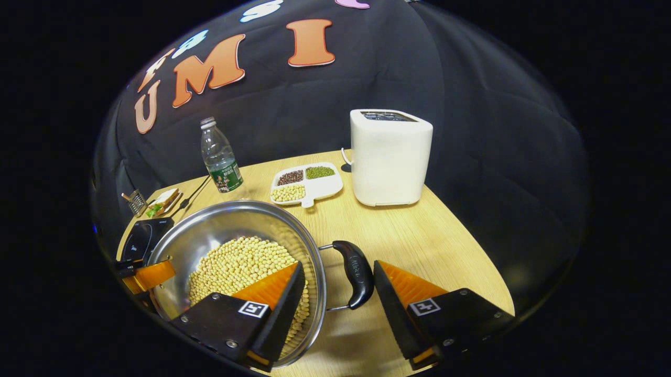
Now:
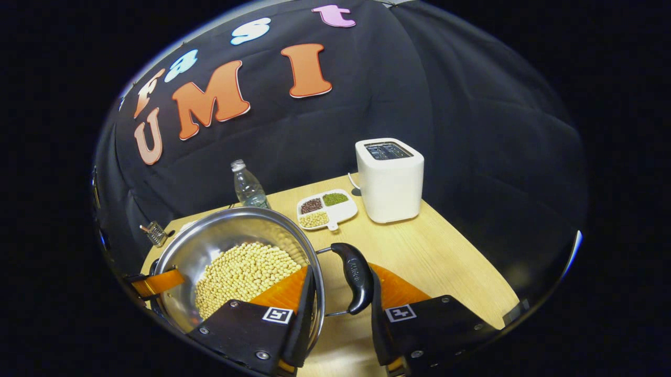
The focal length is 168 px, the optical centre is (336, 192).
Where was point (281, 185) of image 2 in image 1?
[266, 156]
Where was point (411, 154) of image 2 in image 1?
[416, 121]
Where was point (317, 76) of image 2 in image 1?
[320, 47]
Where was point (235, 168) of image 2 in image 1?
[203, 125]
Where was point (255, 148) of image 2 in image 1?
[243, 116]
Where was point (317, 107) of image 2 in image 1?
[316, 77]
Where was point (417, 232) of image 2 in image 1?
[412, 221]
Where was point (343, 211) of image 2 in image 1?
[324, 187]
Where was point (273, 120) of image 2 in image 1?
[267, 88]
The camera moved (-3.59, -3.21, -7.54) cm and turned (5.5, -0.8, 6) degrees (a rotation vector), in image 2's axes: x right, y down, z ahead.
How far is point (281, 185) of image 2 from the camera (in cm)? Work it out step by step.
Same point in image 1: (266, 156)
Lens distortion: too large to triangulate
Depth by eye ~ 70.0 cm
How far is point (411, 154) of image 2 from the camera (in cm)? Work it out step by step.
Same point in image 1: (416, 121)
Lens distortion: too large to triangulate
Depth by eye ~ 31.3 cm
